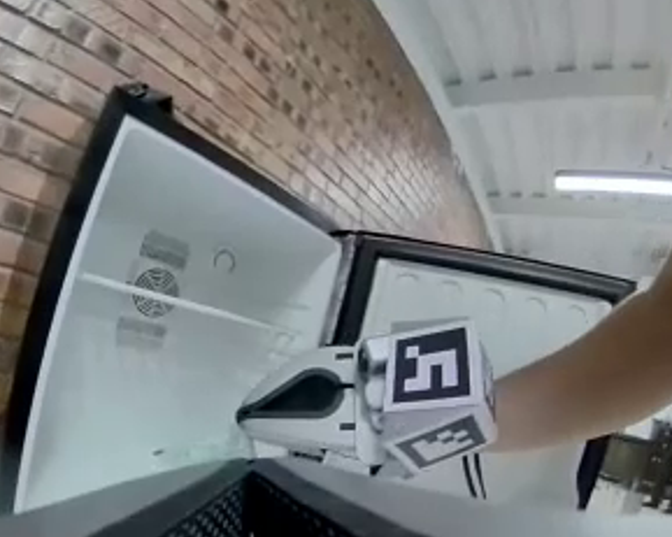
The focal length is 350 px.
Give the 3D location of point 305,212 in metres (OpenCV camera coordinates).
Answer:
(-0.042, -0.081, 0.504)

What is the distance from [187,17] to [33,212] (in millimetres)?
565

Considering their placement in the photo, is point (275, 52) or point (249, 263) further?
point (275, 52)

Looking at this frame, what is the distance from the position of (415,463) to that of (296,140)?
0.94 meters

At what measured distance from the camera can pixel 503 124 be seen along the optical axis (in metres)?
2.63

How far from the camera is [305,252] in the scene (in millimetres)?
583

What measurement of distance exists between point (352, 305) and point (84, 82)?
62.3 cm

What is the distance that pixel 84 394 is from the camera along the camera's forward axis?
417 mm

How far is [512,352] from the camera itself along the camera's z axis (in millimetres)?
472

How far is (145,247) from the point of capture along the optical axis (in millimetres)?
497

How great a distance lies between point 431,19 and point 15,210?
7.569ft

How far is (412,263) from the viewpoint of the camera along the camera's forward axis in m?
0.53

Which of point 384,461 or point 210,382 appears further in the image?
point 210,382

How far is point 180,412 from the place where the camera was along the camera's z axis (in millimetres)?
554

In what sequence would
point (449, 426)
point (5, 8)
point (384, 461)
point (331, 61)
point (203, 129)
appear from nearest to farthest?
point (449, 426)
point (384, 461)
point (5, 8)
point (203, 129)
point (331, 61)

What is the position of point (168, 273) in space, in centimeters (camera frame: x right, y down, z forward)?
(-27.2, 0.6, 52.9)

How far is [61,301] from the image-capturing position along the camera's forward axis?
238 millimetres
